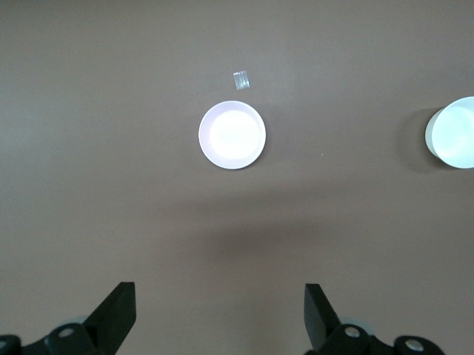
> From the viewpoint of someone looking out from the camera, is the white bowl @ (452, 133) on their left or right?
Right.
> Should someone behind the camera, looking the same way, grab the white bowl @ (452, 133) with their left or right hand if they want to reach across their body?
Left.
